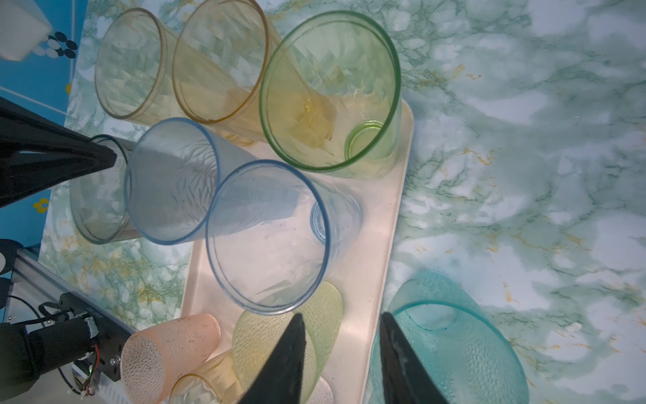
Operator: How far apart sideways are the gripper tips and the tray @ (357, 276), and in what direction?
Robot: Around 2.4 centimetres to the right.
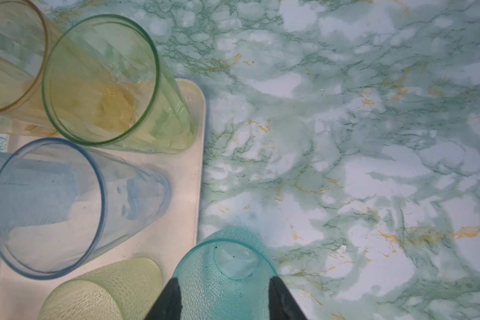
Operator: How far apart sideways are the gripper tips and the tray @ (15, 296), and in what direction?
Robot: Around 26.4 centimetres to the left.
